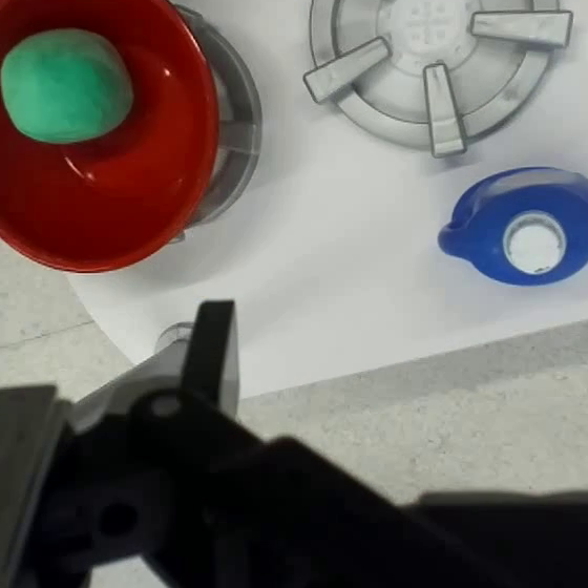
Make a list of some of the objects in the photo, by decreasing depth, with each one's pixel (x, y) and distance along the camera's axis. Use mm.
1. gray stove burner: [240, 109], 444 mm
2. green ball: [71, 85], 397 mm

